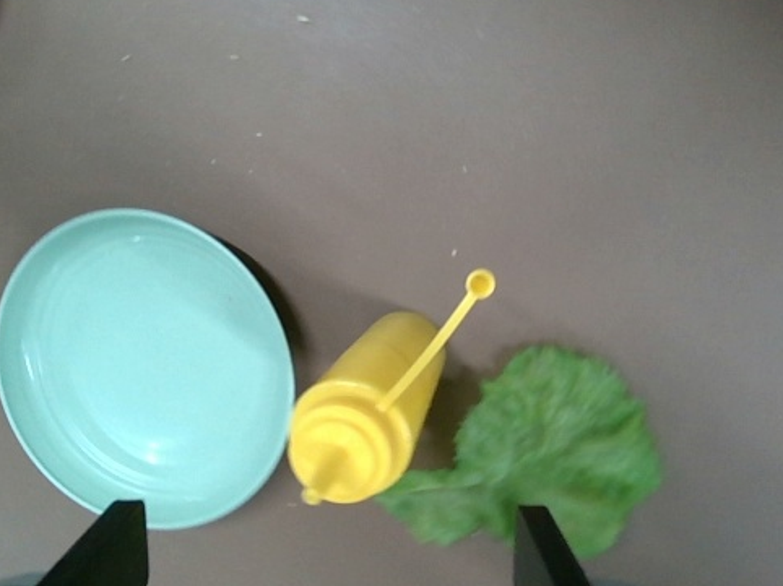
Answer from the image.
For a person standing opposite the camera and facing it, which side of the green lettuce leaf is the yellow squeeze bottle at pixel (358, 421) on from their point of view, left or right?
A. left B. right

B

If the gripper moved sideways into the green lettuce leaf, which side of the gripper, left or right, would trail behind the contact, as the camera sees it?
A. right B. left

B

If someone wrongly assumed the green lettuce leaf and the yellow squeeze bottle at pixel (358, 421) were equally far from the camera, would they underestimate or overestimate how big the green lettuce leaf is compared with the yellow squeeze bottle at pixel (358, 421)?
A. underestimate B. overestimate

A

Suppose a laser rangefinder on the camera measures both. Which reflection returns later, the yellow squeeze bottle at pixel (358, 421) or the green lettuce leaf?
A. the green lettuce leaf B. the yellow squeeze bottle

A

